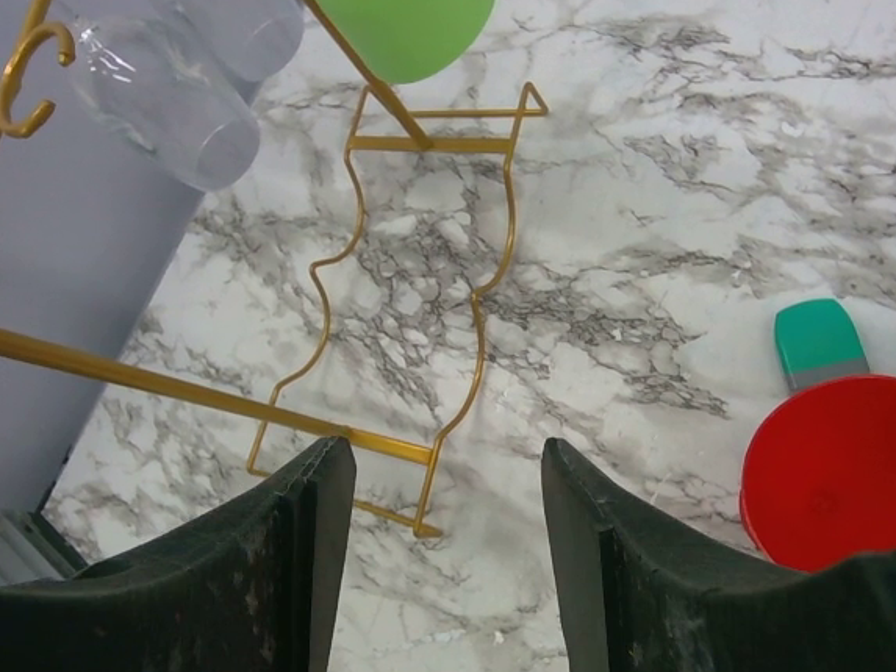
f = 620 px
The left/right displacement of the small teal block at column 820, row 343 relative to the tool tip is 214 mm right.
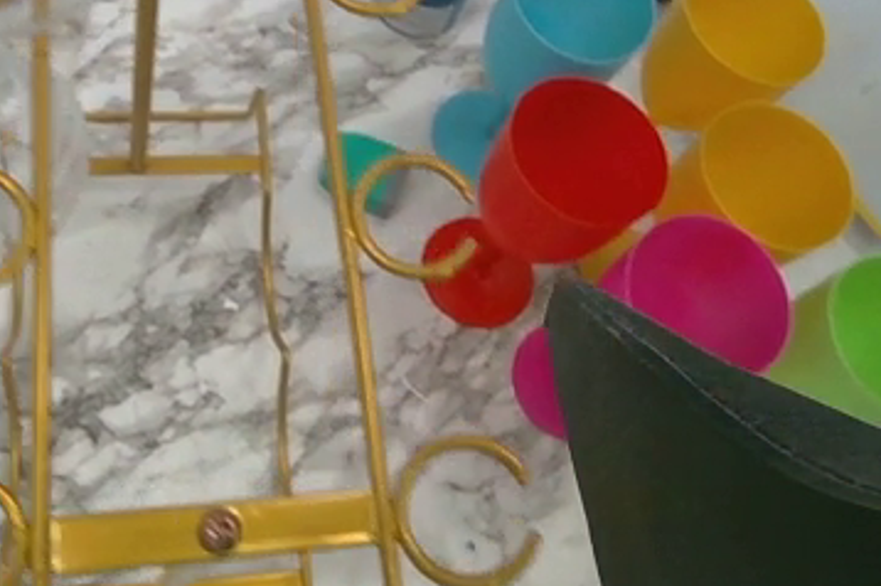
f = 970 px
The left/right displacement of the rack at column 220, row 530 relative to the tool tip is 12 mm left.
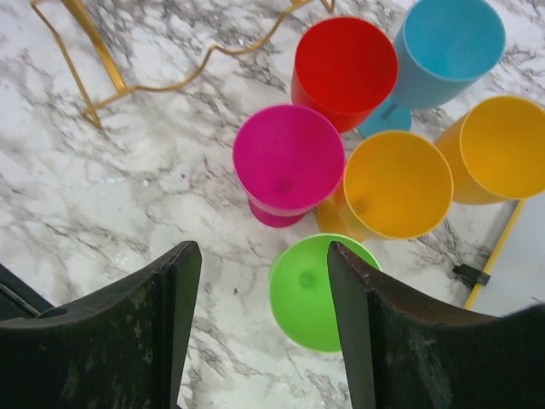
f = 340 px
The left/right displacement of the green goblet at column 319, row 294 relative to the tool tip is 43 mm right.
